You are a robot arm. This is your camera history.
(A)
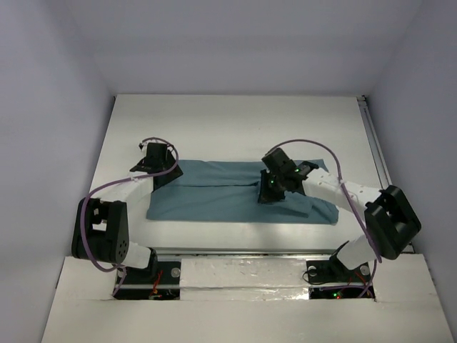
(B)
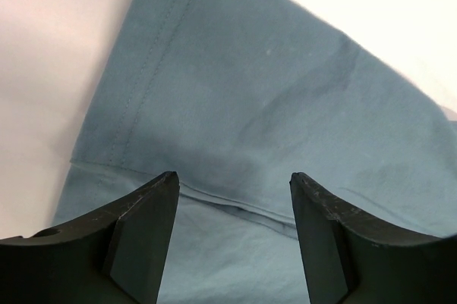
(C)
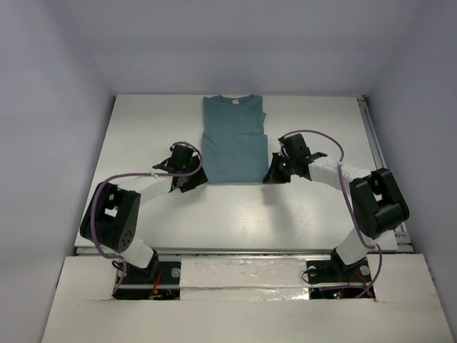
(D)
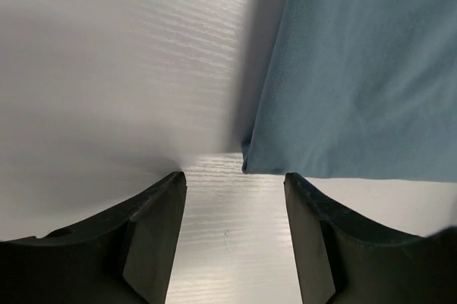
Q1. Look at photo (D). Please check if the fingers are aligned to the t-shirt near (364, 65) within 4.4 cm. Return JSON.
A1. {"estimate": false}

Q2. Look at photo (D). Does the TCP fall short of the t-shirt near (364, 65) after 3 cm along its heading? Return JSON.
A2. {"estimate": true}

